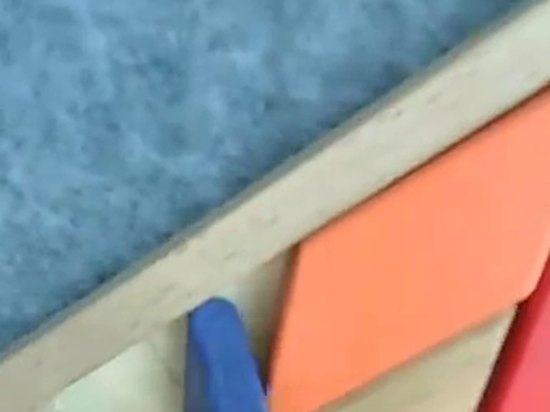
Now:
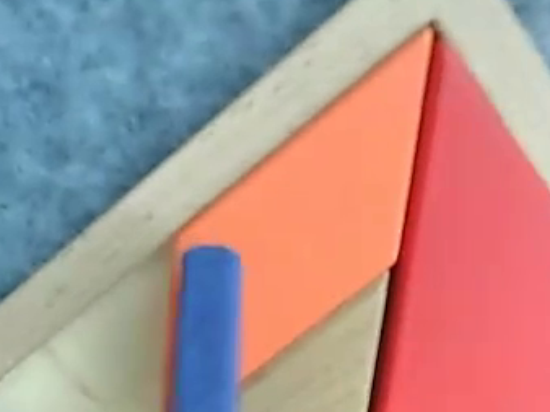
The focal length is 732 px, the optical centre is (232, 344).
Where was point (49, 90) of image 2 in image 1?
[170, 68]
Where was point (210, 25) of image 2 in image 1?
[359, 11]
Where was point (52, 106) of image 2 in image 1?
[172, 86]
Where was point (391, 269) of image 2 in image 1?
[519, 304]
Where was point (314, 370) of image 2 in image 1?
[420, 394]
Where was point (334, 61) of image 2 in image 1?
[500, 73]
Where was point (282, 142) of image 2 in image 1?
[426, 158]
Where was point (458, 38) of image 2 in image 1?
out of view
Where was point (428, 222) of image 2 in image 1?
out of view
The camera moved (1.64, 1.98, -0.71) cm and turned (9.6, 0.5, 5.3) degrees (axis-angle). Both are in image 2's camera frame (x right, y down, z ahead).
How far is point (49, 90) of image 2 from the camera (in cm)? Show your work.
In image 1: (170, 68)
Lens distortion: small
With the camera's turn undone = (170, 68) rotated by (-9.6, -0.5, -5.3) degrees = (148, 207)
Parallax in y = 207 - 90 = 117 px
Pixels from centre = 207 - 344 = -137 px
Depth = (focal length * move down - pixels from centre * move ahead) / parallax = (732 * 1.98 - (-137) * (-0.71)) / 117 = (1449.36 - 97.27) / 117 = 1352.09 / 117 = 11.6 cm
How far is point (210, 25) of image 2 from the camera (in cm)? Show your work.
In image 1: (359, 11)
Lens distortion: small
With the camera's turn undone = (359, 11) rotated by (-9.6, -0.5, -5.3) degrees = (321, 141)
Parallax in y = 141 - 25 = 116 px
Pixels from centre = 141 - 344 = -203 px
Depth = (focal length * move down - pixels from centre * move ahead) / parallax = (732 * 1.98 - (-203) * (-0.71)) / 116 = (1449.36 - 144.13) / 116 = 1305.23 / 116 = 11.3 cm
